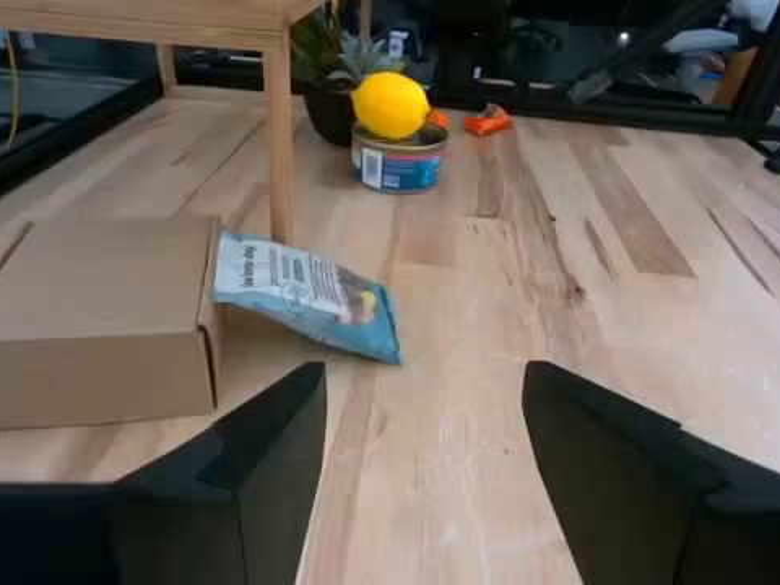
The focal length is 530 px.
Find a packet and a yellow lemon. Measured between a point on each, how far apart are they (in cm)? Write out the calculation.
Packet: at (283, 283), depth ≈ 26.5 cm
Yellow lemon: at (390, 106), depth ≈ 43.9 cm
Gap in the image plane ≈ 16.5 cm
Depth gap = 43.9 - 26.5 = 17.4 cm
Distance = sqrt(gap in the image plane^2 + depth gap^2) = sqrt(16.5^2 + 17.4^2) = 24.0 cm
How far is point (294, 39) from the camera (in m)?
0.51
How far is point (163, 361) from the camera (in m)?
0.23
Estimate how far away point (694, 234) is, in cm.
43.7
